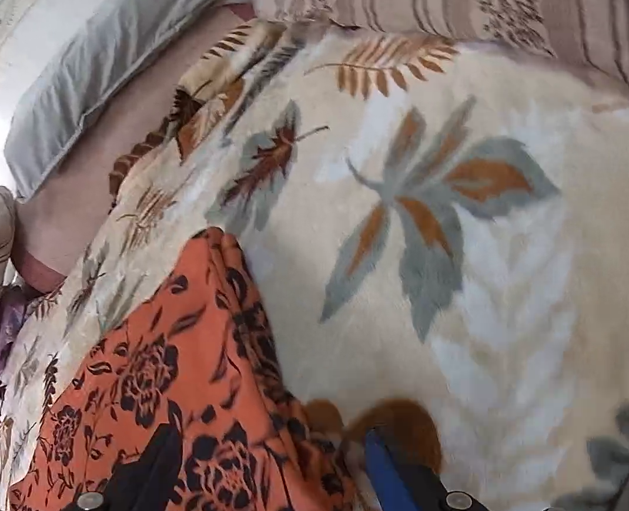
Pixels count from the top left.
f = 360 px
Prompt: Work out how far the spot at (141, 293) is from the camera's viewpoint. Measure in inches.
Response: 14.8

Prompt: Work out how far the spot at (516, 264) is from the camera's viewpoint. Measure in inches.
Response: 6.0

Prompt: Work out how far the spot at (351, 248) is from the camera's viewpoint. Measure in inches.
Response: 8.7

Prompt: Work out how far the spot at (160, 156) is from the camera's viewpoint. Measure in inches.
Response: 21.1

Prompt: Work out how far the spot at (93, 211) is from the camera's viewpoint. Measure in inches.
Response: 23.9

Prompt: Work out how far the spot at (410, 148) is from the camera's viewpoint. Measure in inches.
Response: 9.3

